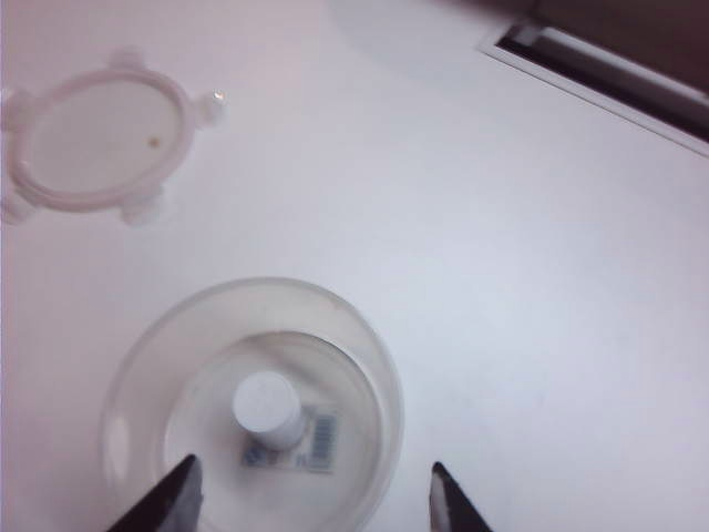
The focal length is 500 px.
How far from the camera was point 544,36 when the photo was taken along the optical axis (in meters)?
0.49

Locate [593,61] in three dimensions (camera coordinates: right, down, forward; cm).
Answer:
(21.6, -18.9, 47.1)

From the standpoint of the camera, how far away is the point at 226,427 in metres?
0.33

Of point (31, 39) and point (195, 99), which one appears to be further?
point (31, 39)

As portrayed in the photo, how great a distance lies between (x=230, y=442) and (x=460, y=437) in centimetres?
14.6

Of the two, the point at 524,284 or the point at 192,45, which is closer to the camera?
the point at 524,284

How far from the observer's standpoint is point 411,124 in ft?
1.45

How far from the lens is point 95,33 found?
51.1cm

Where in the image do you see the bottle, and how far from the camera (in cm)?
(270, 405), 26.7 cm

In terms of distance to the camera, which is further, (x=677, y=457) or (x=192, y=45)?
(x=192, y=45)

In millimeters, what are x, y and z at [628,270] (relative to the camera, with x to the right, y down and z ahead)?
(197, 5, 372)

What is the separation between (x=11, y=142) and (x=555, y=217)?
0.47 metres

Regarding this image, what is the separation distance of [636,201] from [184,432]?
1.228 feet

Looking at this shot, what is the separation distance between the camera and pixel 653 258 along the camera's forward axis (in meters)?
0.38

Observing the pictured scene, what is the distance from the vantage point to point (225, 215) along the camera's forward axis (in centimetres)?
40.5

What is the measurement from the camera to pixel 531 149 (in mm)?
426

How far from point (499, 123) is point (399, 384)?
246mm

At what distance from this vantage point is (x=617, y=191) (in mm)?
404
